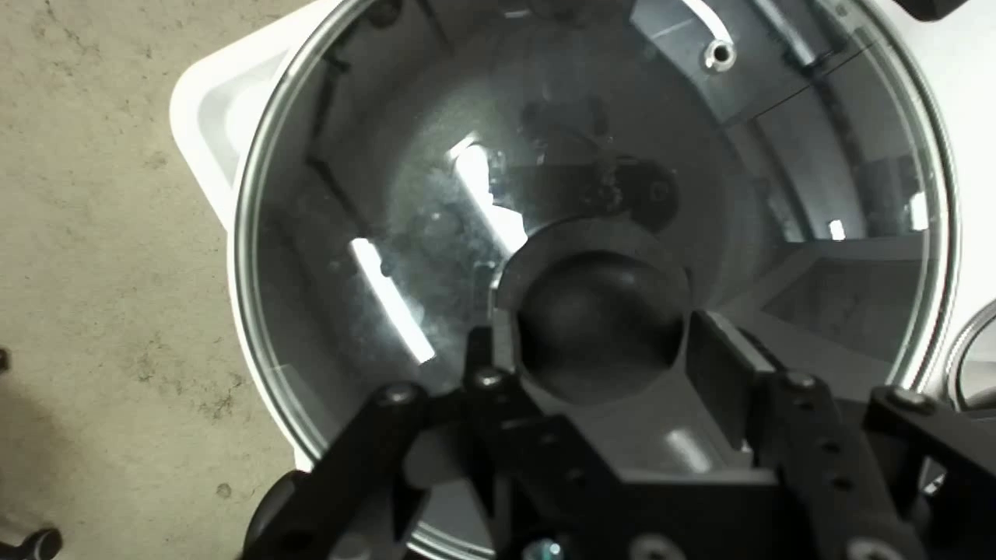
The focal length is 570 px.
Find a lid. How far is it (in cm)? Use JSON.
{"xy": [710, 125], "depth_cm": 21.1}
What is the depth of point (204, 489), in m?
1.396
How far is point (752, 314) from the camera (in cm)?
21.4
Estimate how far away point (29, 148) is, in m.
1.163
